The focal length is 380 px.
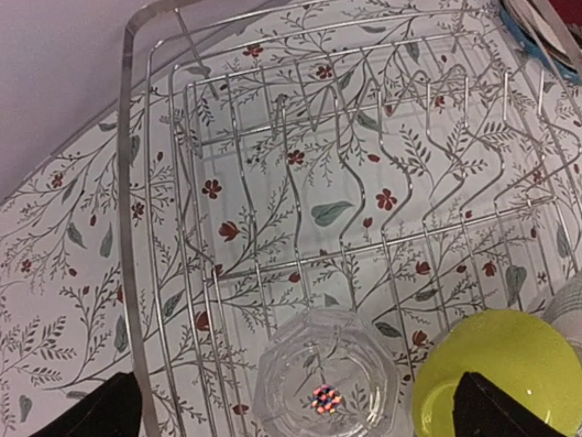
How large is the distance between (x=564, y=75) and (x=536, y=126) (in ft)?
0.237

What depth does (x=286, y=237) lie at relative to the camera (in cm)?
29.0

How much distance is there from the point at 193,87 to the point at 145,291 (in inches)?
7.61

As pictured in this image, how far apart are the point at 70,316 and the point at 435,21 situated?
45.5cm

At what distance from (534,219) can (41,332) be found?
0.454 metres

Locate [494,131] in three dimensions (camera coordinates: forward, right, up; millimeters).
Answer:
(292, 180, 76)

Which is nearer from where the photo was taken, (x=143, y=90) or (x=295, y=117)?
(x=295, y=117)

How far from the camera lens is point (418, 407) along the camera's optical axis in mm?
191

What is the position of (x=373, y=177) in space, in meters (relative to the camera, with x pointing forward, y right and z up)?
(0.294, 0.066, 0.032)

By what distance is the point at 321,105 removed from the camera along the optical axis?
1.040 ft

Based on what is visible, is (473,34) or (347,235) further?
(473,34)

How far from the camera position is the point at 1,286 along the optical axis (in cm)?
31.0

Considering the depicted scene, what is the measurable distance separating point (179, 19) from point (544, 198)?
33.1 cm

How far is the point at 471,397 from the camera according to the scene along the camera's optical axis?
0.278ft

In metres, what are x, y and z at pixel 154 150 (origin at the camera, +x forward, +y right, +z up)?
(0.325, -0.125, 0.062)

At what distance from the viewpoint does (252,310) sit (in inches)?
10.95

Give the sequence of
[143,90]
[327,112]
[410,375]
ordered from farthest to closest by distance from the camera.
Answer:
[143,90] > [327,112] > [410,375]

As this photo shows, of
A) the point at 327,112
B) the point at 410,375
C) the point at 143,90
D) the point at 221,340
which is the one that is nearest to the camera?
the point at 410,375

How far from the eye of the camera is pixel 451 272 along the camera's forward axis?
0.268 meters

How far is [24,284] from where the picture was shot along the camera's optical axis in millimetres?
307

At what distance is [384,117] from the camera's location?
30.7 centimetres

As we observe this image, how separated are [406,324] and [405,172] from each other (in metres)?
0.120

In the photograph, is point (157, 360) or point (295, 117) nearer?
point (157, 360)
